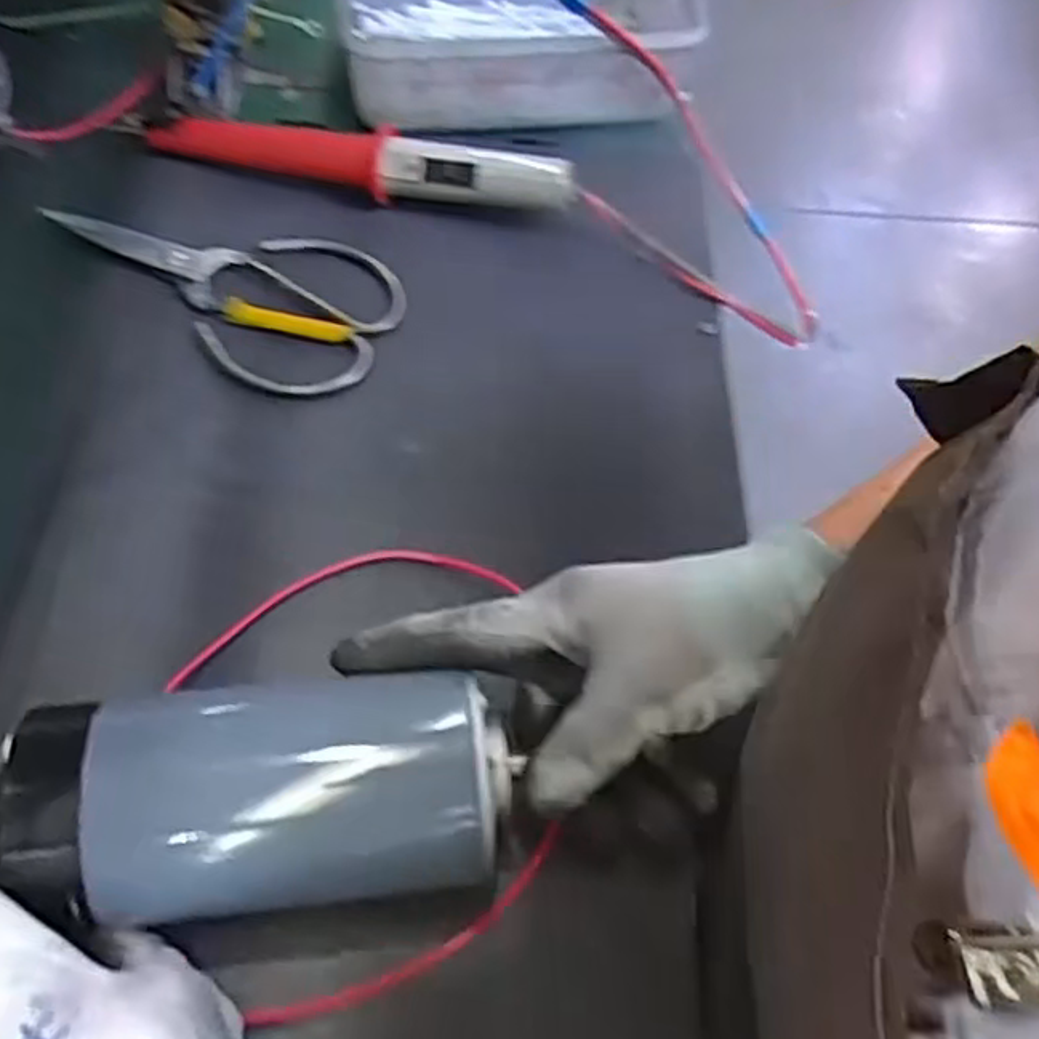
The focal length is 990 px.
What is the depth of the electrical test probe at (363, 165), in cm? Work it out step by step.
Endpoints: (155, 149), (576, 181)
Actual size ≈ 24.8 cm
Size in pixels = √((576 - 155)² + (181 - 149)²) = 422 px
Depth = focal length · actual size / size in pixels = 990 · 24.8 / 422 = 58.2 cm
